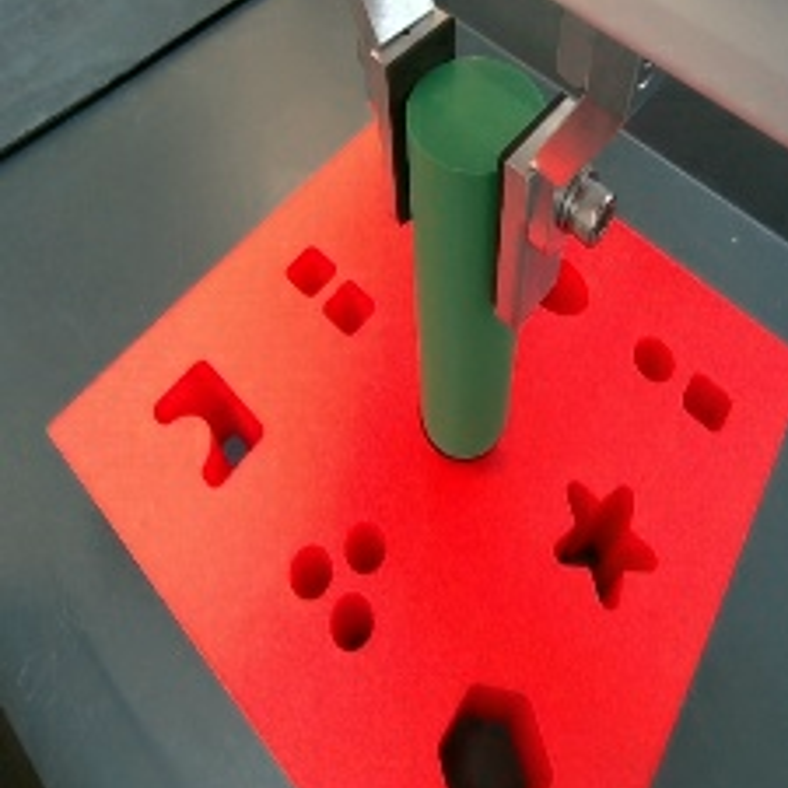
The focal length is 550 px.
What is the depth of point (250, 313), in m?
0.239
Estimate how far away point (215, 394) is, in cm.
24.0
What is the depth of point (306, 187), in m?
0.273
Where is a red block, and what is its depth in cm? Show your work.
Location: (358, 593)
Endpoints: (105, 374), (720, 609)
Span in pixels = √((720 - 105)² + (609 - 374)²) = 658 px
Physical span ≈ 24.7 cm
Depth = focal length × physical span / span in pixels = 550 × 24.7 / 658 = 20.6 cm
